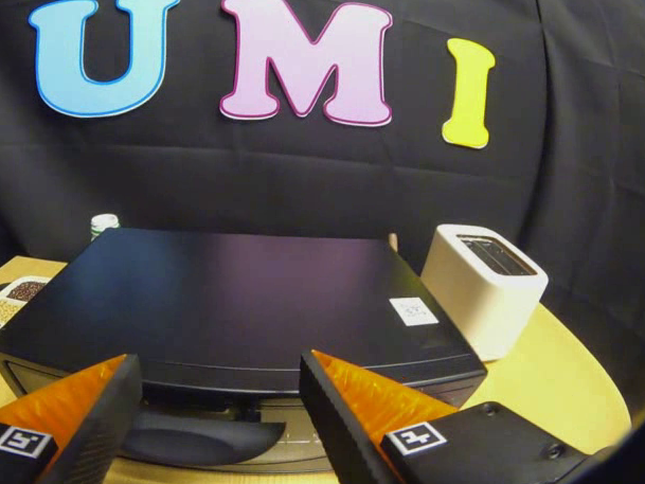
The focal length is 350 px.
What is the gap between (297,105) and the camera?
645 mm

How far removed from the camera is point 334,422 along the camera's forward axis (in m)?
0.103

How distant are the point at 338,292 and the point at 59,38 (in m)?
0.751

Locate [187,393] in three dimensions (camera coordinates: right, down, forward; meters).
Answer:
(-0.067, 0.097, 0.163)

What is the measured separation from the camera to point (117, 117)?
550 mm

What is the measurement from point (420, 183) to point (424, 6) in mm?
496

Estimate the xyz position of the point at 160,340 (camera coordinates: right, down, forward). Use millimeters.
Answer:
(-97, 74, 193)

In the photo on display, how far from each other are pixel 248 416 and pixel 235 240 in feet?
0.685

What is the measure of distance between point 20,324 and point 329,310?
22.3cm

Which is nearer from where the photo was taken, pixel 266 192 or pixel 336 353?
pixel 336 353

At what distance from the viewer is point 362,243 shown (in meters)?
0.381

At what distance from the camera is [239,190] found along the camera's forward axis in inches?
26.95

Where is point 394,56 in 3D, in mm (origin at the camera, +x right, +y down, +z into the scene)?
(188, -450, 654)

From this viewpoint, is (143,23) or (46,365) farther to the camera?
(143,23)

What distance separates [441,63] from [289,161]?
1.525 ft

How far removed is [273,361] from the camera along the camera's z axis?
196 mm

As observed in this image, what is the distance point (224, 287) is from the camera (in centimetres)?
26.2

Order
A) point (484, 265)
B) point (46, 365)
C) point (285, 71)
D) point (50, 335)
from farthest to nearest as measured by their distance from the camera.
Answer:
point (285, 71)
point (484, 265)
point (50, 335)
point (46, 365)

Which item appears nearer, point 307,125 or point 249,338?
point 249,338

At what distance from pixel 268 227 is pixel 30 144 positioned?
569mm

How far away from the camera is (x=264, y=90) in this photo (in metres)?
0.614

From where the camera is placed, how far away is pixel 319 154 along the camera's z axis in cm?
69.8

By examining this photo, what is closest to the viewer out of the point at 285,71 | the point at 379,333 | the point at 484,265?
the point at 379,333
